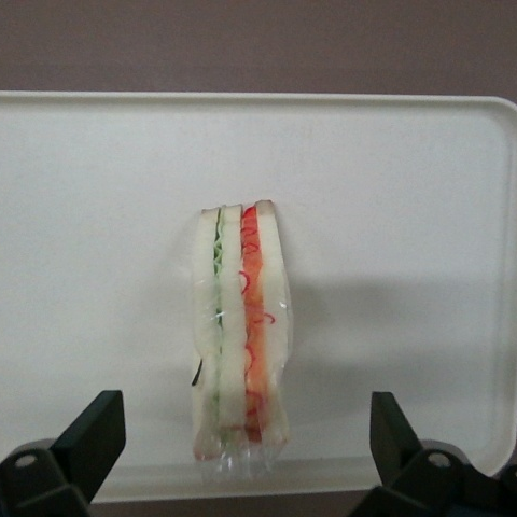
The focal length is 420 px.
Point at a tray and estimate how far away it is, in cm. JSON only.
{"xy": [69, 194], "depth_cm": 26.3}
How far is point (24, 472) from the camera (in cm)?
10.0
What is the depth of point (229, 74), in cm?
26.2
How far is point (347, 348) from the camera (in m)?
0.289
